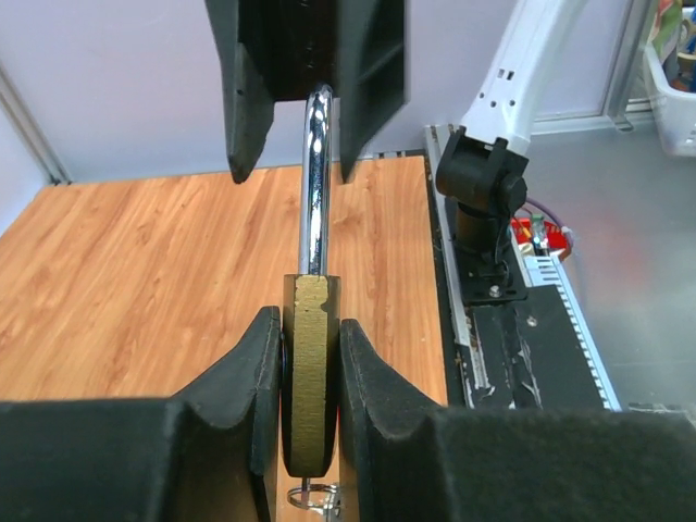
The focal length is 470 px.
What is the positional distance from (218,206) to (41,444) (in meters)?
0.74

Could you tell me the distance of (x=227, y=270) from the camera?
0.62 m

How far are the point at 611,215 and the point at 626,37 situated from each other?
0.29 metres

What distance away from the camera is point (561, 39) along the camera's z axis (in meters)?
0.46

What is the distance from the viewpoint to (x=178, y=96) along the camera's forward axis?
31.49 inches

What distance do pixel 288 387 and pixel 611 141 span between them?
30.47 inches

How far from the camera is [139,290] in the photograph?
610mm

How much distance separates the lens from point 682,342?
1.550ft

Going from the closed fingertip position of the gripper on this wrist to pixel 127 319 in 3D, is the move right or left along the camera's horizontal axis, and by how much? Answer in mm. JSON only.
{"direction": "left", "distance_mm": 268}

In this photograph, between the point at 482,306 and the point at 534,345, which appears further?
the point at 482,306

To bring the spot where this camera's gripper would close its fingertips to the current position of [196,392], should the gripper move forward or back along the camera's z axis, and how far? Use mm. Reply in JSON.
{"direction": "back", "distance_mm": 68}

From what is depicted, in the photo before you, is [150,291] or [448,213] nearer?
[150,291]

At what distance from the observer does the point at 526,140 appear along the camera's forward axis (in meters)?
0.49

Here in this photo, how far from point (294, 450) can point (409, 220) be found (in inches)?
22.14

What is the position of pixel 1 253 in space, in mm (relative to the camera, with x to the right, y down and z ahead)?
(-557, -12, 710)

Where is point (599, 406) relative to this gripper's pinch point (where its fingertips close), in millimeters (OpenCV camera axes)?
(235, 109, 282)

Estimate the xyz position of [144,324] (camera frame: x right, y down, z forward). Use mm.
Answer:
(-254, 79, 565)

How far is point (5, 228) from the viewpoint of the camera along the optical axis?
77.2 centimetres

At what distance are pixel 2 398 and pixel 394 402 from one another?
0.60 meters

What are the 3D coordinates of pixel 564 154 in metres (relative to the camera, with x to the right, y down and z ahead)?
(0.322, -0.158, 0.723)

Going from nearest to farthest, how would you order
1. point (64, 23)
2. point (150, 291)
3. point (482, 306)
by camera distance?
point (482, 306), point (150, 291), point (64, 23)

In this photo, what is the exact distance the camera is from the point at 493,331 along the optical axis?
1.658ft

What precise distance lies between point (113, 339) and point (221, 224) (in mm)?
230

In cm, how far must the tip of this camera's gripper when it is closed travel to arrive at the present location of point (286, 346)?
3.3

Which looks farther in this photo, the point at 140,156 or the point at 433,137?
the point at 140,156

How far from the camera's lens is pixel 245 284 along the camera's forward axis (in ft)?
1.96

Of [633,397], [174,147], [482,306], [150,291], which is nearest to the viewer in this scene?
[633,397]
